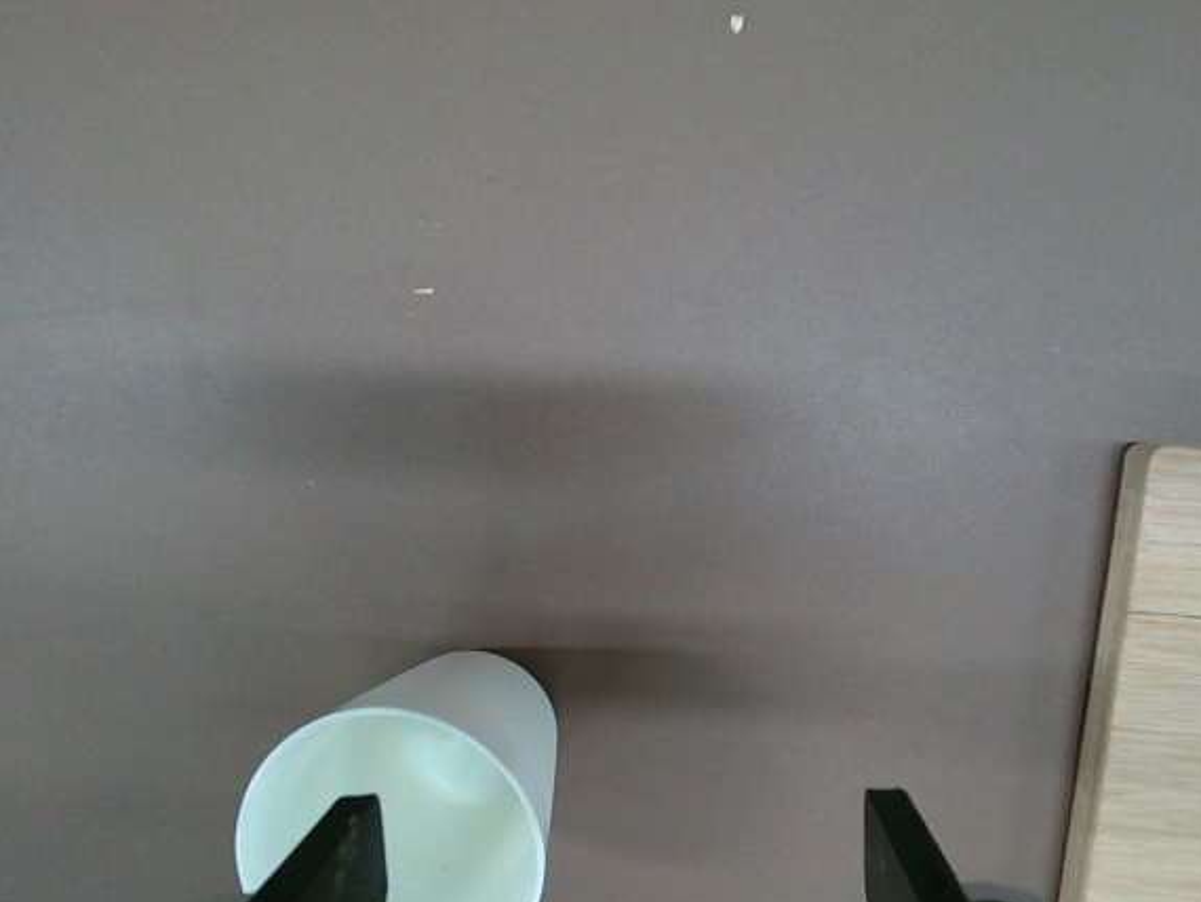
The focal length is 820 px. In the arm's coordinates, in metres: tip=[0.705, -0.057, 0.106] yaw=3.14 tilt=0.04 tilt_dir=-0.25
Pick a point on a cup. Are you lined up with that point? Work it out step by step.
Cup: pixel (449, 865)
Where the gripper would land: (653, 655)
Offset right in the picture ≈ -0.059 m
Offset up in the picture ≈ -0.052 m
Picture right, in the arm's axes = (cos(yaw), sin(yaw)) = (cos(3.14), sin(3.14)) = (-1.000, 0.002)
Picture up, in the arm's axes = (-sin(yaw), cos(yaw)) = (-0.002, -1.000)
Move = offset right * picture right + offset up * picture up = -0.059 * (-1.000, 0.002) + (-0.052) * (-0.002, -1.000) = (0.059, 0.052) m
Goal = tip + move = (0.705, -0.057) + (0.059, 0.052) = (0.764, -0.005) m
Length of the move = sqrt(0.059^2 + 0.052^2) = 0.079 m
Lined up (within 0.02 m)? 0.079 >= 0.02, so no
